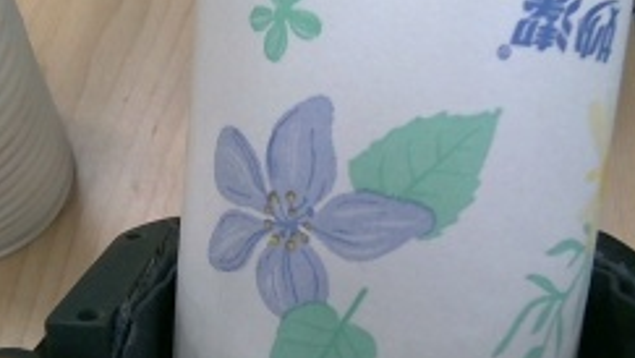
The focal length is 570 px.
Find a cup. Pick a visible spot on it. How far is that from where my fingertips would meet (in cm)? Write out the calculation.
Where the fingertips would meet: at (348, 288), depth: about 11.4 cm
Cup: at (408, 61), depth: about 5.9 cm
Ahead = object depth - fingertip depth = 5.9 - 11.4 = -5.5 cm
Right of the fingertips: about 0.2 cm
Down from the fingertips: about -2.7 cm
Distance = sqrt(ahead^2 + right^2 + down^2) = sqrt((-5.5)^2 + 0.2^2 + (-2.7)^2) = 6.1 cm
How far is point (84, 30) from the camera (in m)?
0.226
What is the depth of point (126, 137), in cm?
21.0
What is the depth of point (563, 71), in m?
0.061
